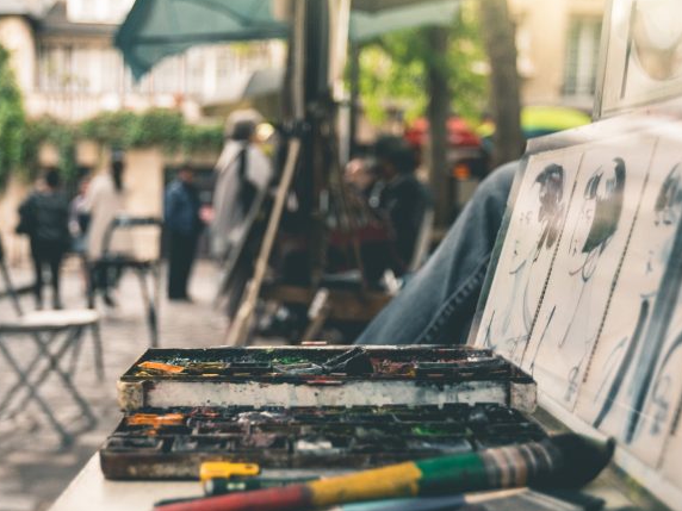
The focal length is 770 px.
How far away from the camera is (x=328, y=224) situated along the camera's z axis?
4159 millimetres

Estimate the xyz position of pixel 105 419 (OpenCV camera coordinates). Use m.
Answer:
(-1.50, 1.05, 4.76)

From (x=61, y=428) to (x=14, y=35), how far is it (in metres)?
27.4

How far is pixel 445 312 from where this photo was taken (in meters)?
1.82

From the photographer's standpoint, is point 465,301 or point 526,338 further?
point 465,301

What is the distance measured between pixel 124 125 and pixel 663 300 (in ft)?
91.9

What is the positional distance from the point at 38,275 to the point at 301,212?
663 centimetres

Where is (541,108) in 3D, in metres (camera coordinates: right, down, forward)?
(3.86, -2.83, 15.71)

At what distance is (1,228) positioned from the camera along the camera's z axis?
86.9ft

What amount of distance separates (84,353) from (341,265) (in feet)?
11.6

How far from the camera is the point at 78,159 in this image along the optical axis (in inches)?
1075

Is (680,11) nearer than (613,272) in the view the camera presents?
No

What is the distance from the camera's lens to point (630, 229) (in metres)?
1.10

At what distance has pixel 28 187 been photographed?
27.4 m

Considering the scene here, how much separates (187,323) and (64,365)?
102 inches

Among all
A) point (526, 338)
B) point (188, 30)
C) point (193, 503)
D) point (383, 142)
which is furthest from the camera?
point (383, 142)

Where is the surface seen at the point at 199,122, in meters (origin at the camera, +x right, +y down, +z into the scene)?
(-5.11, -4.81, 27.68)

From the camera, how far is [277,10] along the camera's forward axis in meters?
3.71

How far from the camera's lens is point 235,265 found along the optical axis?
3640mm

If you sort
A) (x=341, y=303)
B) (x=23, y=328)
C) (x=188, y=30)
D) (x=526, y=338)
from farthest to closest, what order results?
(x=188, y=30) > (x=23, y=328) > (x=341, y=303) > (x=526, y=338)

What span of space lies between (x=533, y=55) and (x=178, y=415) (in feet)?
93.3

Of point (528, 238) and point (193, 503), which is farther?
point (528, 238)

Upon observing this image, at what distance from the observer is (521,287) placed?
1.39 meters
